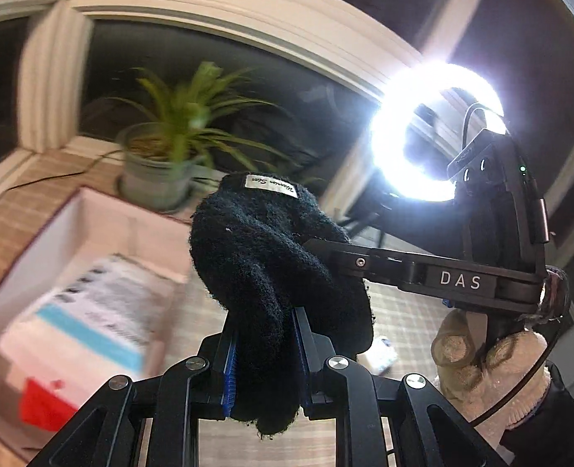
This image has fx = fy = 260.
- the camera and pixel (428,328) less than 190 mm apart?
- no
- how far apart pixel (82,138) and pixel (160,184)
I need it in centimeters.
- 32.0 cm
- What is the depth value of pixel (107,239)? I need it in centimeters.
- 28.9 cm
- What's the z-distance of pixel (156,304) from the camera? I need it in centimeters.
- 23.4 cm
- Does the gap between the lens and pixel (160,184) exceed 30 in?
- no
